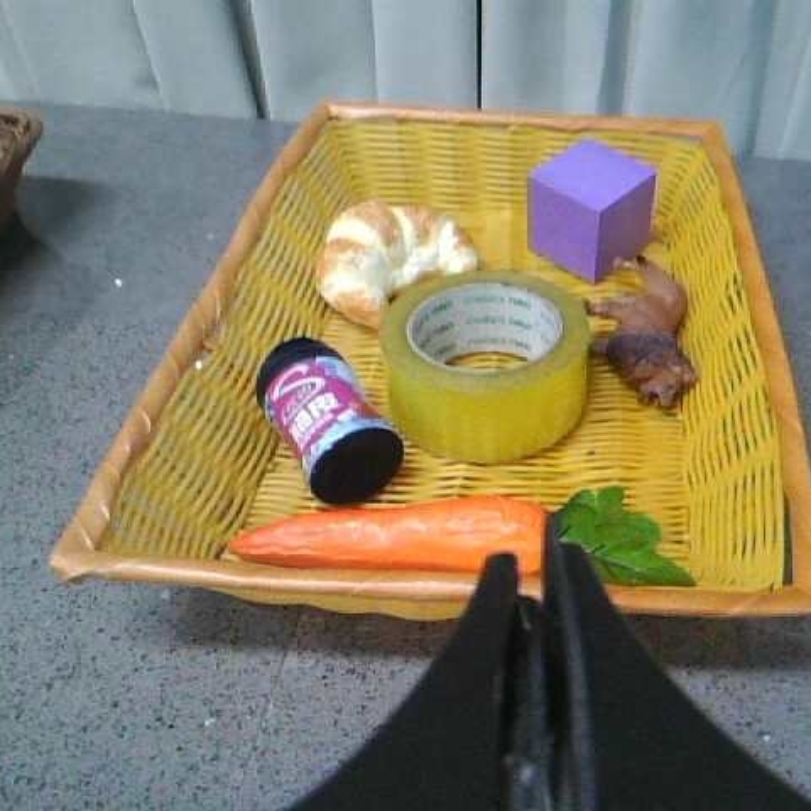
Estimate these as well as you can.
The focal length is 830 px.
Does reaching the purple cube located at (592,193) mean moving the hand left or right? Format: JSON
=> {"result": "right"}
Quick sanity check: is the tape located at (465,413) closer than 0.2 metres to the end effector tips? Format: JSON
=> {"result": false}
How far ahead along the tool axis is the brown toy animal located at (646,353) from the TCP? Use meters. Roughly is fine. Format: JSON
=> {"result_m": 0.34}
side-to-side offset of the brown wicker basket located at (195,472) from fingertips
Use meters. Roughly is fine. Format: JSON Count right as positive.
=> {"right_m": -0.15}
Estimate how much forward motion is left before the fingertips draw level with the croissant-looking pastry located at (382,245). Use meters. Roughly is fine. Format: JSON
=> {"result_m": 0.40}
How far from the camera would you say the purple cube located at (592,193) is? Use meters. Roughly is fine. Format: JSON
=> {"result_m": 0.51}
